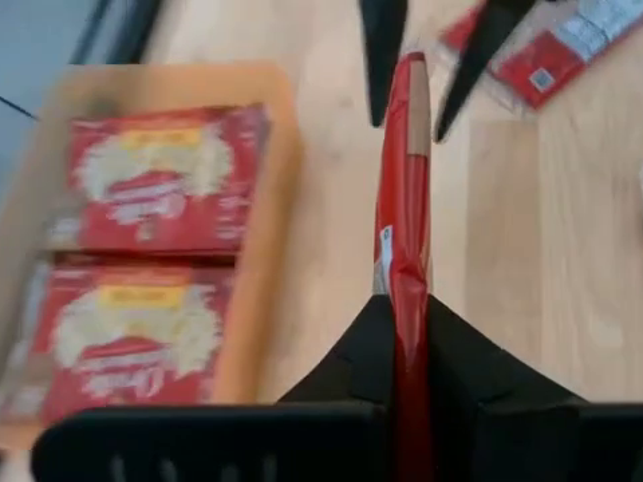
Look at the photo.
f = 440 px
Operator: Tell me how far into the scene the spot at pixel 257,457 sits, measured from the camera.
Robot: It's roughly 36mm from the lens.
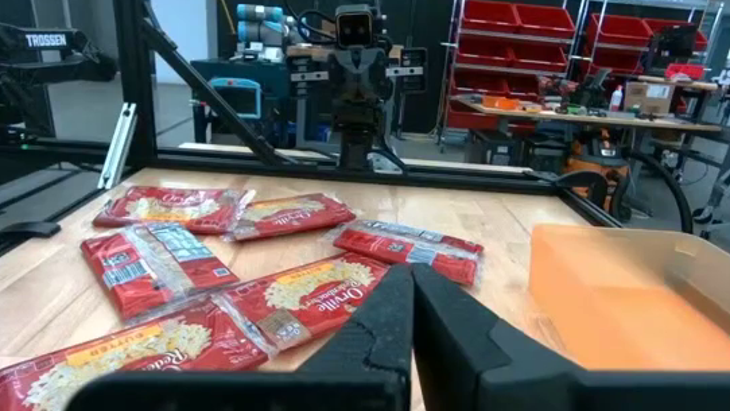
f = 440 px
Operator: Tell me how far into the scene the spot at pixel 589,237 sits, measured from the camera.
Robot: It's roughly 454mm from the lens.
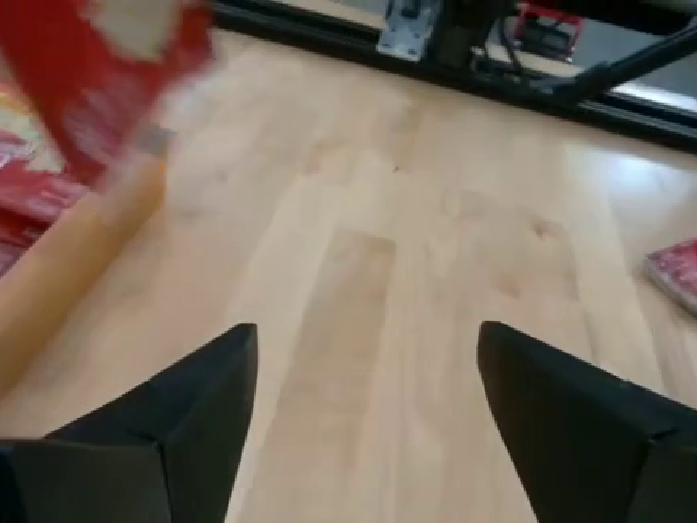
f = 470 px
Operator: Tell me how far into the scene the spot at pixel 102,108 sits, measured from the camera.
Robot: It's roughly 154mm from the lens.
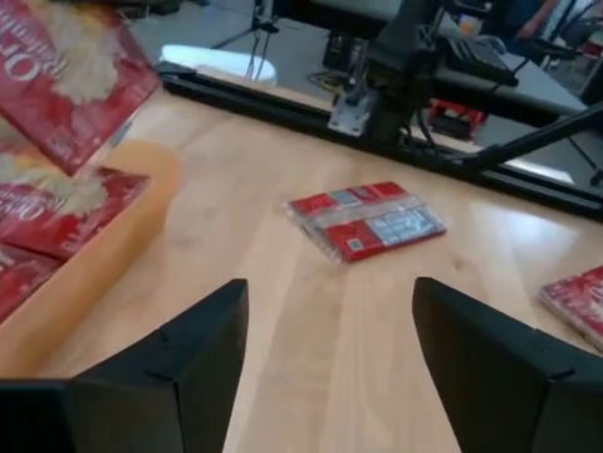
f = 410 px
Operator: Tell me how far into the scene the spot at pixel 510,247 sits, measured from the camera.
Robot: It's roughly 486mm from the lens.
